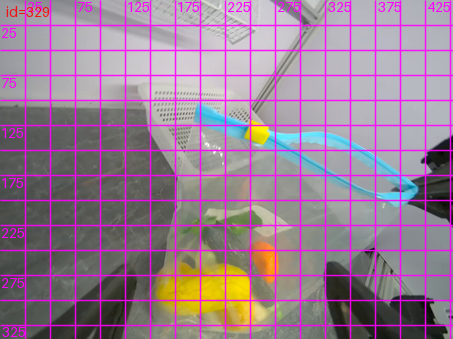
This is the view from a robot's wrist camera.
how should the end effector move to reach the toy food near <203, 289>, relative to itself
In the tool frame, the toy food near <203, 289> is offset from the fingertips by 2.6 centimetres to the left, 14.6 centimetres down and 8.8 centimetres forward.
